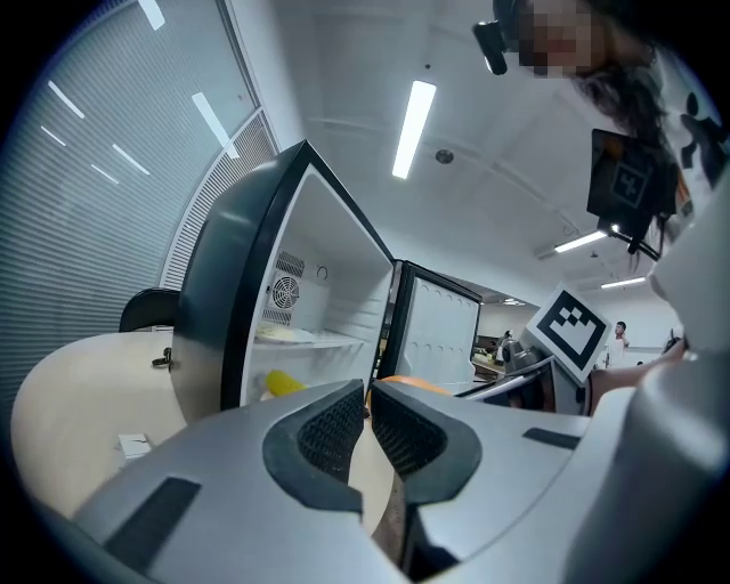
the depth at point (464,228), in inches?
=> Along the camera's viewing axis, point (464,228) is 111.3in out.
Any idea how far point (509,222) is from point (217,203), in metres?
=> The distance from point (509,222) to point (217,203) is 4.272m.
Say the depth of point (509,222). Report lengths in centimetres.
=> In camera coordinates, point (509,222) has a depth of 277.7cm.
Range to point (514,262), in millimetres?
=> Measured from the camera, point (514,262) is 2852mm away.
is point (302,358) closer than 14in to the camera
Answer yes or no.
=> No.
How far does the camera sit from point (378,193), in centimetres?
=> Point (378,193) sits 282.4cm from the camera.
